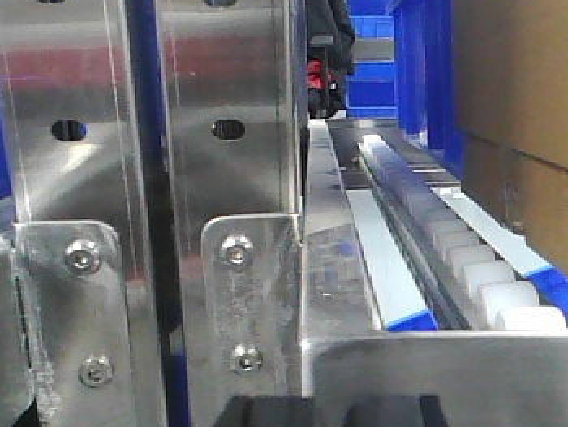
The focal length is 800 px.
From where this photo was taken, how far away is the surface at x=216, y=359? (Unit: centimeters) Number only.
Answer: 33.0
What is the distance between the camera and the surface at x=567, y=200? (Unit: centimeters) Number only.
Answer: 32.8
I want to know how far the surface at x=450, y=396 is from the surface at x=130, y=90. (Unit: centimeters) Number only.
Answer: 16.2
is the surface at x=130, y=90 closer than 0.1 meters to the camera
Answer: no
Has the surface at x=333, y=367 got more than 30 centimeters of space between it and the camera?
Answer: no
